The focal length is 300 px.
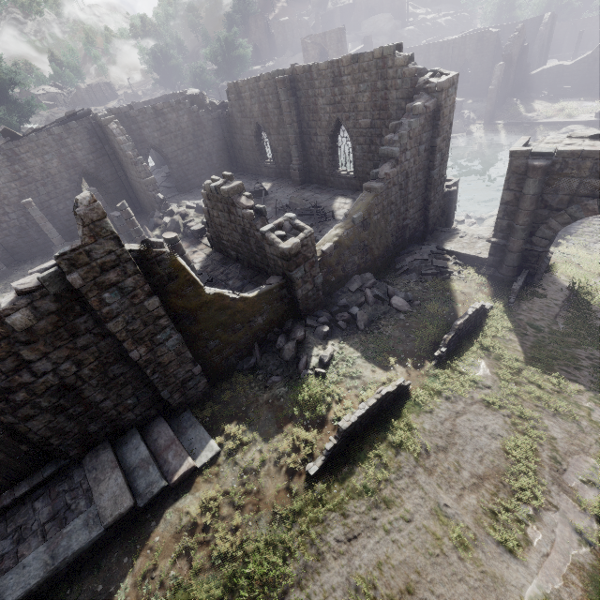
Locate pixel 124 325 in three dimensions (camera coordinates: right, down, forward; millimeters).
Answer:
(-4454, 653, 7602)

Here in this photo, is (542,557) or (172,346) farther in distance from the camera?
(172,346)

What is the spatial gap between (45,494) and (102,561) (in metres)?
2.45

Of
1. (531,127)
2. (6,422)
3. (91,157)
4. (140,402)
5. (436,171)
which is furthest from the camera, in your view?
(531,127)

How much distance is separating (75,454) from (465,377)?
1169 centimetres

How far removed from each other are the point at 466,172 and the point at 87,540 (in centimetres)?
3903

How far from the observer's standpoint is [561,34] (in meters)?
54.5

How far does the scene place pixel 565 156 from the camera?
1039 centimetres

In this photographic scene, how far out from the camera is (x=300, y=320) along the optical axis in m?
12.3

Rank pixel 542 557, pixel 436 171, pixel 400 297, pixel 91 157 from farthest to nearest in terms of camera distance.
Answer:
pixel 91 157 → pixel 436 171 → pixel 400 297 → pixel 542 557

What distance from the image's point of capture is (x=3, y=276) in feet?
60.8

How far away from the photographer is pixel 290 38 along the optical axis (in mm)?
73375

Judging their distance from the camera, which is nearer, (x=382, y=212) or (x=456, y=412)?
(x=456, y=412)

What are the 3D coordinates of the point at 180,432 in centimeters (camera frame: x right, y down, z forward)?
(-373, 414, 935)

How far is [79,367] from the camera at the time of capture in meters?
7.60

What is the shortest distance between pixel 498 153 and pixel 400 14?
6094 centimetres

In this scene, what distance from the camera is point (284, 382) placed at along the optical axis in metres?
10.4

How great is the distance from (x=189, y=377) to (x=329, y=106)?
16803 mm

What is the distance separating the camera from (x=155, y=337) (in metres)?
8.31

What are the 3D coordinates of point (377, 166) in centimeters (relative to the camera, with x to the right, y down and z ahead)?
(446, -770, 1728)

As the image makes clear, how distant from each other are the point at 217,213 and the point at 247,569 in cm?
1232

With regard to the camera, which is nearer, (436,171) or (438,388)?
(438,388)

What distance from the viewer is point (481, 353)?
10.1 metres
